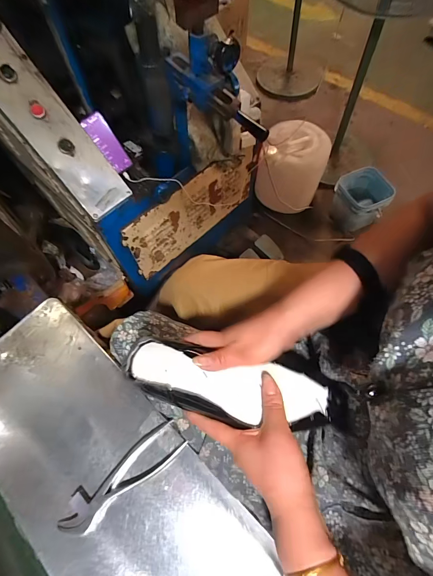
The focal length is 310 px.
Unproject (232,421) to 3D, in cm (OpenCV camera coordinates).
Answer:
(1.8, 14.7, 33.7)

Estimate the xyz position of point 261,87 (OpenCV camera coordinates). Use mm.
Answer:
(297, -1334, 2038)

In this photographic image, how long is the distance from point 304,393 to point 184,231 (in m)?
0.860

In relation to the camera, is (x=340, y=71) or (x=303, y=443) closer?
(x=303, y=443)

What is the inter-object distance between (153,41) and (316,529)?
893 millimetres

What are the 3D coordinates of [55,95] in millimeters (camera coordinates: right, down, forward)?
(-378, -453, 721)

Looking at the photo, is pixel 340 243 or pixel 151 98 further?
pixel 340 243

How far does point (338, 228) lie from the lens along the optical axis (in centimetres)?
146.4

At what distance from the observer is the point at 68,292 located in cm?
100.9

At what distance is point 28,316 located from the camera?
0.546 metres

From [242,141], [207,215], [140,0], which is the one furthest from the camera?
[207,215]

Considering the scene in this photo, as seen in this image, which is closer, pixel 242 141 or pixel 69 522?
pixel 69 522

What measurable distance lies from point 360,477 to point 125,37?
100.1 centimetres

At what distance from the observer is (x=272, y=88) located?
2055 mm

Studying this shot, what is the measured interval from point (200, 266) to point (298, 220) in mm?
1120

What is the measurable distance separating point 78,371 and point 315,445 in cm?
36.9

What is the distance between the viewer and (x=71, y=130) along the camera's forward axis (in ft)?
2.476

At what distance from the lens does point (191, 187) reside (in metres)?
0.978

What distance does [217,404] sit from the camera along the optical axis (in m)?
0.348

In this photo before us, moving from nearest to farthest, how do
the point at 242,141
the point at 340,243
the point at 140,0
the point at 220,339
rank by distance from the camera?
the point at 220,339 → the point at 140,0 → the point at 242,141 → the point at 340,243

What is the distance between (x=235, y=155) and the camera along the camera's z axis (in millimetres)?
979

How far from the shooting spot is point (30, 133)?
28.23 inches

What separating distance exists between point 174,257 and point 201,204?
0.230 metres
